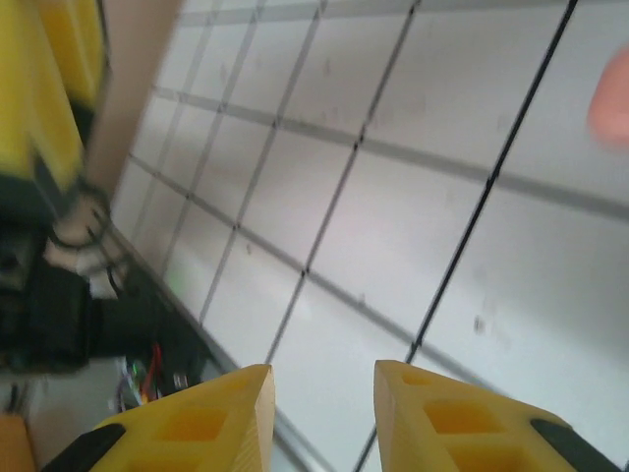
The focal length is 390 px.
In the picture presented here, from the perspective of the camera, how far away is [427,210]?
229mm

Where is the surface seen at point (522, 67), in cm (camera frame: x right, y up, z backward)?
(11.2, 9.3, -20.7)

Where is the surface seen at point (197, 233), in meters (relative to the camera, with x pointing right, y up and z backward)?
(-0.121, 0.007, -0.399)

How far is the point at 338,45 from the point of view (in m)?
0.308

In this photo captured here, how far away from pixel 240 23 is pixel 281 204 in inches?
9.30

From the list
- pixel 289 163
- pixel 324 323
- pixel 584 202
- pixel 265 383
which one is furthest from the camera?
pixel 289 163

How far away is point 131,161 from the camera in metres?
0.561

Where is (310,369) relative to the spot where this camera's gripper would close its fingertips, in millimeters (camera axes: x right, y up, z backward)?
(-5, -55, -174)

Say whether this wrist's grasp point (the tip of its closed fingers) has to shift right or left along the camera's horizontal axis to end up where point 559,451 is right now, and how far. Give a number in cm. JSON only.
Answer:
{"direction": "right", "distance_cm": 3.3}

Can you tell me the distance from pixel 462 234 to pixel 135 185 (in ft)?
1.527

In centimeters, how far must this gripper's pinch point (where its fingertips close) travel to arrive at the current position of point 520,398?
13.4

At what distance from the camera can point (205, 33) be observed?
0.472 metres

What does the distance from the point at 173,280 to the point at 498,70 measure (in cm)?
35.1

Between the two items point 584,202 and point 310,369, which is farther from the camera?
point 310,369

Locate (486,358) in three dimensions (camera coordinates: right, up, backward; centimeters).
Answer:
(8.6, -5.9, -19.3)

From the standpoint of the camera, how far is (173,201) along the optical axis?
447mm

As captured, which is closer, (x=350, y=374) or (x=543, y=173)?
(x=543, y=173)

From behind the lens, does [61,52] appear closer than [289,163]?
Yes

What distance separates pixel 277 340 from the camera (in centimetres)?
29.4

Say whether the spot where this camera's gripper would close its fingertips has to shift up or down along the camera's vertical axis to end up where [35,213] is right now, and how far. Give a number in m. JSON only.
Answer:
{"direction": "up", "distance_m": 0.041}

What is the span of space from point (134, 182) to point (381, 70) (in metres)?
0.402

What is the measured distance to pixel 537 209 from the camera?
19.0cm

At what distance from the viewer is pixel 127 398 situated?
434mm

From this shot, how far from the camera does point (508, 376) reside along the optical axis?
185 millimetres

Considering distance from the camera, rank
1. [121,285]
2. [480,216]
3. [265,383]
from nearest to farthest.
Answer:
[265,383] < [480,216] < [121,285]

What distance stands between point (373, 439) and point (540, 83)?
0.216m
